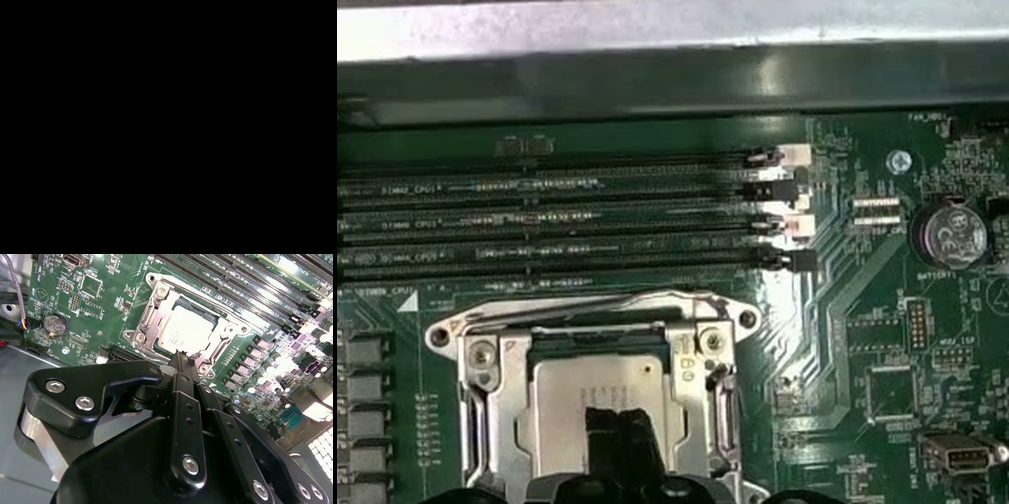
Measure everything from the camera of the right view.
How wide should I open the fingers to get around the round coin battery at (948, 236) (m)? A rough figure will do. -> approximately 0.02 meters
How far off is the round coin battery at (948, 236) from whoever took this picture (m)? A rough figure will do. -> approximately 0.21 meters
